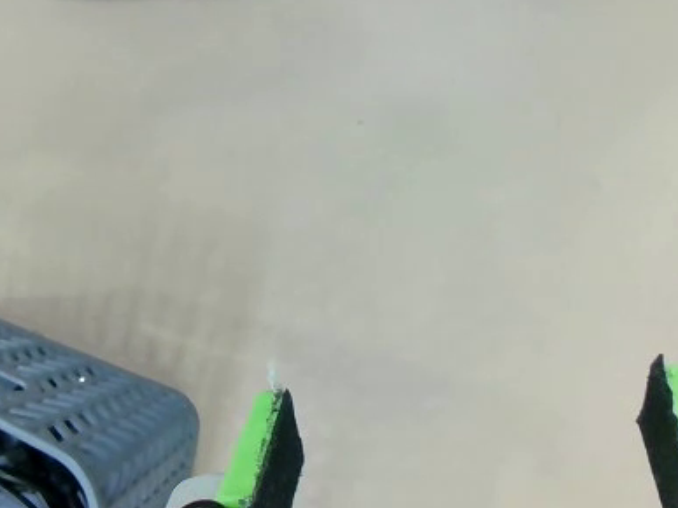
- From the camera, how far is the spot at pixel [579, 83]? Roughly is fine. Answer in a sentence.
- In camera coordinates, the spot at pixel [579, 83] has a depth of 295mm.
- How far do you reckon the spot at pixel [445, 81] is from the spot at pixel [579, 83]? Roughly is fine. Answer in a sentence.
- The spot at pixel [445, 81] and the spot at pixel [579, 83] sit about 68mm from each other.
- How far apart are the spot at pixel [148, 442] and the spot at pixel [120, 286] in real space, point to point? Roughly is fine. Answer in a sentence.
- A string stretched from the spot at pixel [148, 442] to the spot at pixel [120, 286] would measure 104mm.
